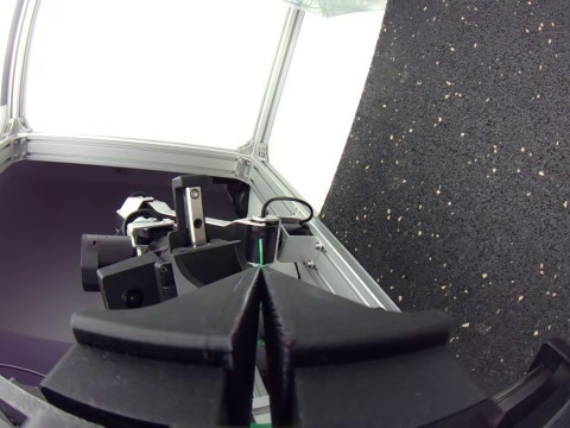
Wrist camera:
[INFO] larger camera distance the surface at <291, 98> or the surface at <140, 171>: surface at <140, 171>
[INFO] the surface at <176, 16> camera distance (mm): 520
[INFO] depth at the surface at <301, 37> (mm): 619
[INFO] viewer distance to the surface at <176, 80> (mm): 616
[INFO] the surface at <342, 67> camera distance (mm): 472
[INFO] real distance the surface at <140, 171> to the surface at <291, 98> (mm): 2494
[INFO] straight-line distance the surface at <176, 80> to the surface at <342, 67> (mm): 436
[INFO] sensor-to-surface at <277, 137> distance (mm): 718
